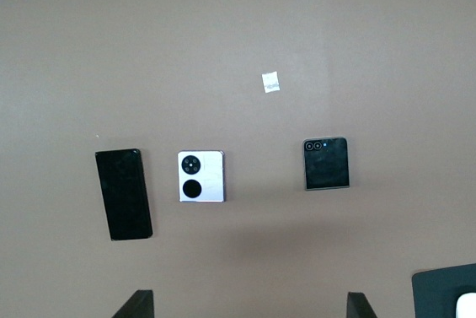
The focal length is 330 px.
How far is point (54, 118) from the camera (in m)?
0.545
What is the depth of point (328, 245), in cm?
56.5
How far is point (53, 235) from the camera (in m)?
0.580
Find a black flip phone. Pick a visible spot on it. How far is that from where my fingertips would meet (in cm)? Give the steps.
Where the fingertips would meet: pixel (251, 299), depth ≈ 16.4 cm
Black flip phone: pixel (120, 171), depth ≈ 54.7 cm
Forward = object depth - fingertip depth = 54.7 - 16.4 = 38.3 cm
Right of the fingertips ≈ -24.4 cm
Down from the fingertips ≈ -6.9 cm
Distance = √(forward² + right² + down²) = √(38.3² + (-24.4)² + (-6.9)²) = 45.9 cm
